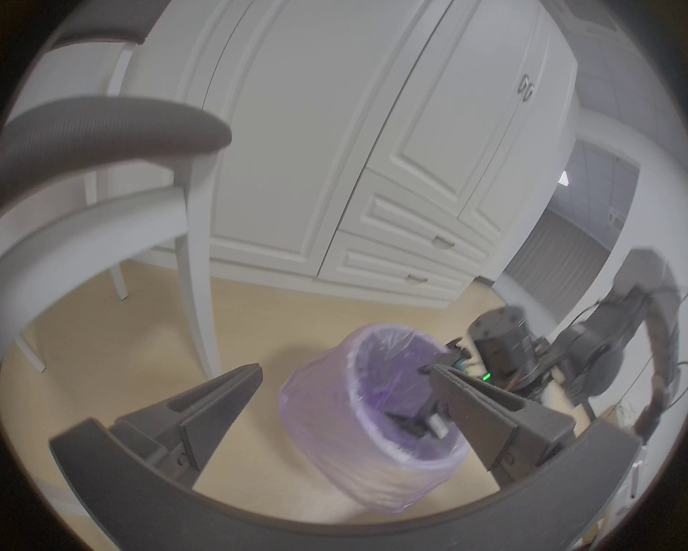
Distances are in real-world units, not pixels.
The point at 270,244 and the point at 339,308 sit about three hundred twenty-seven millimetres from each other.
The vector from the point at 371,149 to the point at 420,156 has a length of one hundred forty-one millimetres.
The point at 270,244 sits four hundred ninety-nine millimetres from the camera.
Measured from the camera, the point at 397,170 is four hundred thirty-eight millimetres away.
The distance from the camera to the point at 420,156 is four hundred twenty-six millimetres.
